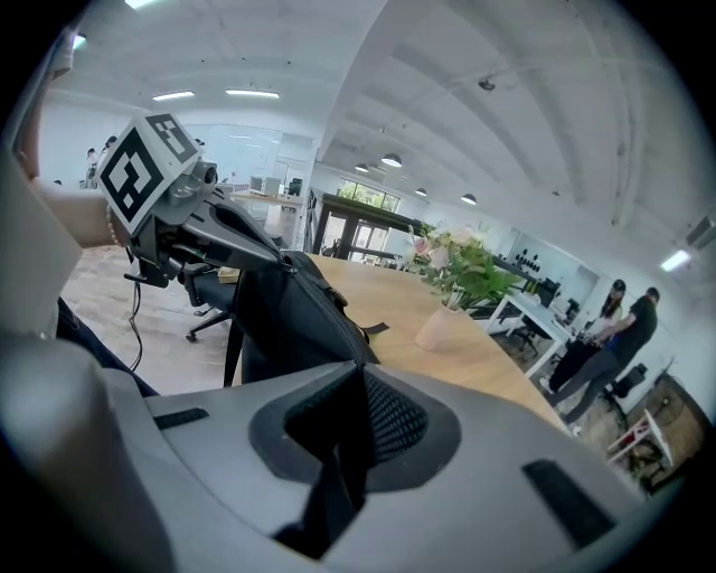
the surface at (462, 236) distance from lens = 25.2 cm
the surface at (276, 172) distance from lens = 400.2 cm
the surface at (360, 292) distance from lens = 56.0 cm
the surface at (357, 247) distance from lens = 90.4 cm
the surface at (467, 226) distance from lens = 25.2 cm
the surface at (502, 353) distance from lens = 47.5 cm
